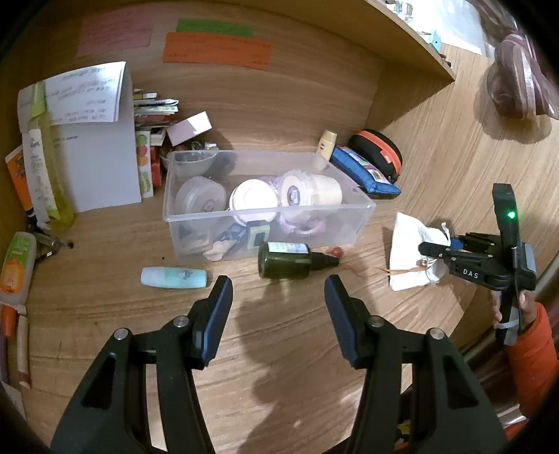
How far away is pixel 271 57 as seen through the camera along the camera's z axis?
0.330 metres

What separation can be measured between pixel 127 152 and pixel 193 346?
28.5 centimetres

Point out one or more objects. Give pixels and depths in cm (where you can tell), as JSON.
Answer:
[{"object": "dark green bottle", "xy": [285, 260], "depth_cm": 22.2}, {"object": "clear plastic bin", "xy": [343, 222]}, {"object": "wooden desk", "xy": [280, 349], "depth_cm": 17.6}, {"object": "pale blue tube", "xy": [174, 278], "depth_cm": 19.5}, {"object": "white drawstring pouch", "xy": [407, 241], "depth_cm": 26.2}]

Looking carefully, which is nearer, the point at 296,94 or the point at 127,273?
the point at 127,273

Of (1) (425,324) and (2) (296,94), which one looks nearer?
(1) (425,324)

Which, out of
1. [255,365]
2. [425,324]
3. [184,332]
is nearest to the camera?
[184,332]

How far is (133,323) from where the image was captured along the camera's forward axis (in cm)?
15.4

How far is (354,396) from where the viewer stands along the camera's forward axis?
144 millimetres

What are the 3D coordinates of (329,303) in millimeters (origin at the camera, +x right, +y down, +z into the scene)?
(26, 40, 105)

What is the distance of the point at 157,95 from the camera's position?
26.1 cm

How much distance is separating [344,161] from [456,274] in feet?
1.191

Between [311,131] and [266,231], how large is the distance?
361mm

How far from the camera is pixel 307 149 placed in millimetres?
522

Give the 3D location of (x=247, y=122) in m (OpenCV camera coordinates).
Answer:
(-0.067, -0.217, 0.410)

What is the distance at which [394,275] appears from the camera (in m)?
0.268

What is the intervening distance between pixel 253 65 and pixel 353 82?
263 millimetres

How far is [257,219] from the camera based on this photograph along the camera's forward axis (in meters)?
0.216

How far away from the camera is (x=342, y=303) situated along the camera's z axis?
0.292 feet
